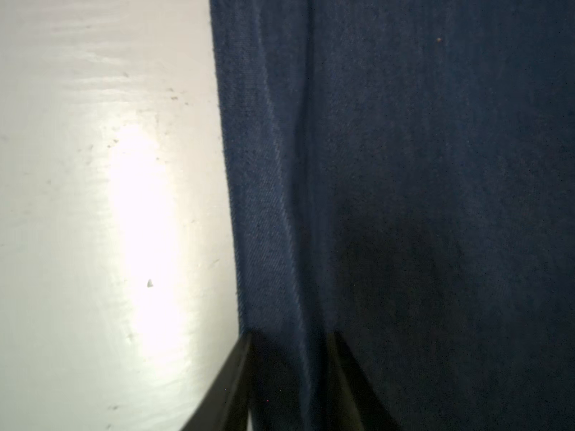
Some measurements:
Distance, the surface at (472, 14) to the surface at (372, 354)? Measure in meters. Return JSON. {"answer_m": 0.140}
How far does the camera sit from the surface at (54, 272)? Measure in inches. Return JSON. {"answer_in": 3.5}
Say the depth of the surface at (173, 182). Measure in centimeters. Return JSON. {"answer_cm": 9.3}
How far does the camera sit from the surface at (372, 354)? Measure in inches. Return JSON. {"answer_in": 3.8}
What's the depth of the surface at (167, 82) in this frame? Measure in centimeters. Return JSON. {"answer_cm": 9.1}
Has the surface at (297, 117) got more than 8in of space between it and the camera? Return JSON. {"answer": false}
